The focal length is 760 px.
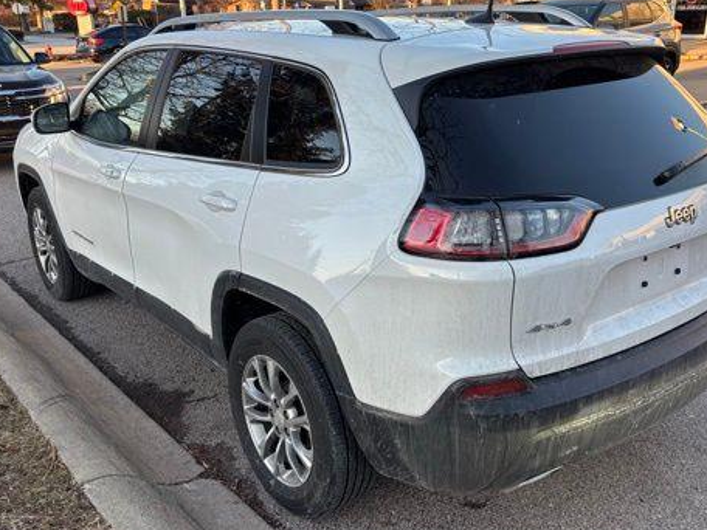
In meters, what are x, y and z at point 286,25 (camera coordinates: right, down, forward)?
(-0.28, -1.00, 3.21)

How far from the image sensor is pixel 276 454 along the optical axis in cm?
298

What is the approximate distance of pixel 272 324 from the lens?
2755 millimetres

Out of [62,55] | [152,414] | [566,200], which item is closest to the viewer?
[566,200]

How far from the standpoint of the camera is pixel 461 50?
2.41 m

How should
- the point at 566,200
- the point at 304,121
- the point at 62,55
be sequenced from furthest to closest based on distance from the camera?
the point at 62,55, the point at 304,121, the point at 566,200

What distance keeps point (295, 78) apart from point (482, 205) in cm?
100

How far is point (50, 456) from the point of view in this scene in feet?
10.4

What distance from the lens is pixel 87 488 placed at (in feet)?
9.64

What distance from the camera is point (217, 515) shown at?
2.96 meters

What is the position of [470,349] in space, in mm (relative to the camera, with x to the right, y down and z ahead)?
(338, 244, 2175)

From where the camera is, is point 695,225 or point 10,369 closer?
point 695,225

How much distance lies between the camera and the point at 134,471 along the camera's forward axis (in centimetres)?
312

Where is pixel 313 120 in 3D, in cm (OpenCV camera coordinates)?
(-14, -51, 268)

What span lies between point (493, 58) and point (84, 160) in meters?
2.63

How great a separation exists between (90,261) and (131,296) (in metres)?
0.57

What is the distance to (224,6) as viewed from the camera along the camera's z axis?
4940 centimetres

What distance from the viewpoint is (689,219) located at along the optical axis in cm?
253

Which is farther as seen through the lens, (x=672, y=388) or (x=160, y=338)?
(x=160, y=338)

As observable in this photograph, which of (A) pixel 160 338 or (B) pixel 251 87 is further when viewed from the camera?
(A) pixel 160 338

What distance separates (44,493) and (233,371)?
833 millimetres

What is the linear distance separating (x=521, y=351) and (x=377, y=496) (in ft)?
3.79

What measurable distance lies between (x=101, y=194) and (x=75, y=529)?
1.86 metres
